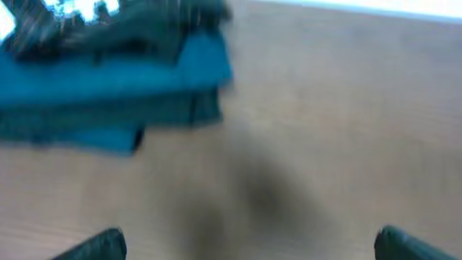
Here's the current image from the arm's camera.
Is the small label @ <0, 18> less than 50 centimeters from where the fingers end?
Yes
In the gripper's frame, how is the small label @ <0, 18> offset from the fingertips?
Left by 20.7 centimeters, up by 7.2 centimeters and forward by 17.2 centimeters
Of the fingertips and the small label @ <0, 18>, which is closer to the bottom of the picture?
The fingertips
